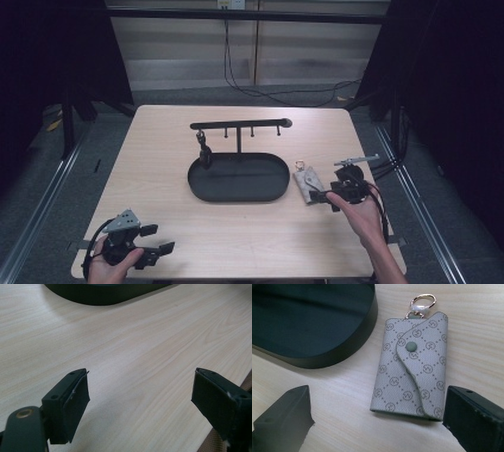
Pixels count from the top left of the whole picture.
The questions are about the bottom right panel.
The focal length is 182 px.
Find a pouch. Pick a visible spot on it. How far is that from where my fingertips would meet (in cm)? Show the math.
Where the fingertips would meet: pixel (375, 394), depth ≈ 11.2 cm
Pouch: pixel (413, 368), depth ≈ 16.1 cm
Forward = object depth - fingertip depth = 16.1 - 11.2 = 4.9 cm
Right of the fingertips ≈ 3.8 cm
Down from the fingertips ≈ -2.1 cm
Distance = √(forward² + right² + down²) = √(4.9² + 3.8² + (-2.1)²) = 6.5 cm
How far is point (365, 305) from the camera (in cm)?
22.8
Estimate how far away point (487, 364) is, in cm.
17.5
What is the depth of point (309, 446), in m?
0.187
